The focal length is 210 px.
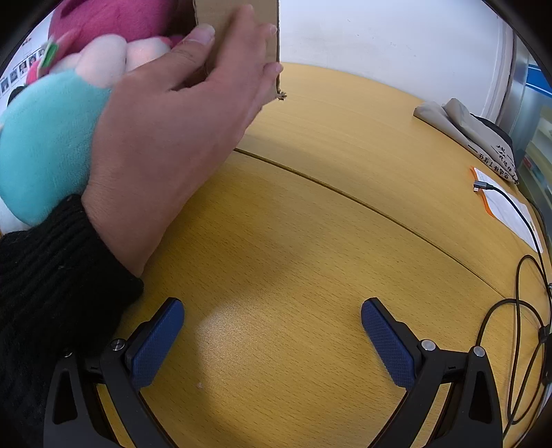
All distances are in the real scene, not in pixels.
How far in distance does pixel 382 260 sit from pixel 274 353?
0.086m

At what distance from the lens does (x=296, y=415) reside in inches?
2.87

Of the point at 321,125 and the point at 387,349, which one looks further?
the point at 321,125

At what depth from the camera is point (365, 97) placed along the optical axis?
1.171 feet

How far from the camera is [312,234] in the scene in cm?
13.5

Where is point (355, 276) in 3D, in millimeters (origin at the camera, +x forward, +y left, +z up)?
(116, -49, -23)

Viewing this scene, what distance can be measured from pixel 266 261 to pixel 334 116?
0.248 m

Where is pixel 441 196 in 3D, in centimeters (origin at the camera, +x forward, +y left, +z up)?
(16.2, -17.3, 4.2)

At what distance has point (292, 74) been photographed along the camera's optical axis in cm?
47.1

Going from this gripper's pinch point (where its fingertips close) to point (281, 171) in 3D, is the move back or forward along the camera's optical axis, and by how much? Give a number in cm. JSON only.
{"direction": "forward", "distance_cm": 4.5}

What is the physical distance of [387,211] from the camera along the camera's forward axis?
14.7 centimetres

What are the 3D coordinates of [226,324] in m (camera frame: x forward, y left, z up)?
(0.101, 0.024, -0.045)

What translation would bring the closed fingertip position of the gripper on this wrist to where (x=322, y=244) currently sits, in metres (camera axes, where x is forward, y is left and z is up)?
(0.000, -0.030, 0.032)

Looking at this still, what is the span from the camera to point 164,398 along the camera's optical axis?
0.245 ft

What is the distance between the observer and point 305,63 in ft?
2.157

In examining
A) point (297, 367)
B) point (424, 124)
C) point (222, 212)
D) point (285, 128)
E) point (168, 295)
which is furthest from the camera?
point (424, 124)

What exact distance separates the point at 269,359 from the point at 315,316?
3.3cm

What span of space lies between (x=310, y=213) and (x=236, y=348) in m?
0.099

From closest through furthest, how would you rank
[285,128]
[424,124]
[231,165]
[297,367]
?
1. [297,367]
2. [231,165]
3. [285,128]
4. [424,124]

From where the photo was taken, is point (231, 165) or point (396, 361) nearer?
point (396, 361)

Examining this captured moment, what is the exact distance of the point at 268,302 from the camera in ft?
0.356

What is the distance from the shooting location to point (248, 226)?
139 mm

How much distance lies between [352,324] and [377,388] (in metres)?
0.040

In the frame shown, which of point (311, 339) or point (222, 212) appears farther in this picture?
point (222, 212)

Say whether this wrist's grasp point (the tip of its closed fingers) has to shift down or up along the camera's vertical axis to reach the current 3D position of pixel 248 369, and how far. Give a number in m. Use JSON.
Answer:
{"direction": "down", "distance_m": 0.027}

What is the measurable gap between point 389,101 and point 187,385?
57.6 centimetres

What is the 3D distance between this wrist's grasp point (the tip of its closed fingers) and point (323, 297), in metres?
0.033
